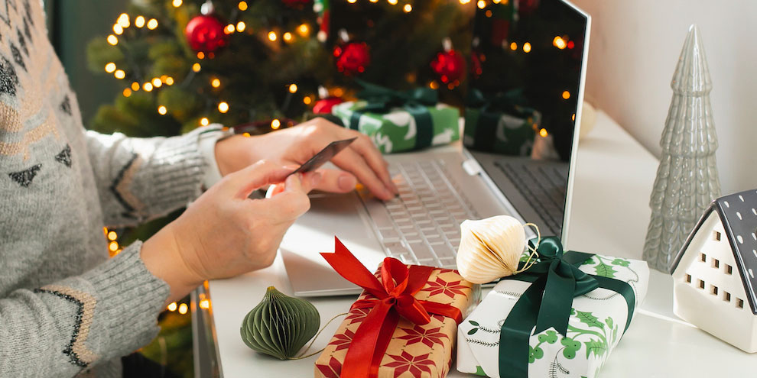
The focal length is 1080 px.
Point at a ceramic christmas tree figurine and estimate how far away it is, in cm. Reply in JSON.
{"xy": [684, 158], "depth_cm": 96.2}
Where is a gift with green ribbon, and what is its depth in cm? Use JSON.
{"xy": [400, 117], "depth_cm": 124.9}
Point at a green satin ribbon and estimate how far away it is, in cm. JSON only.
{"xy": [402, 101], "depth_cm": 129.3}
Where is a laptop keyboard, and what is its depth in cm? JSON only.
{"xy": [420, 214], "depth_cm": 110.6}
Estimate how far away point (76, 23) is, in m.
1.717
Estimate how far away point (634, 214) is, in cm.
109.8
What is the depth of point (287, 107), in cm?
151.8
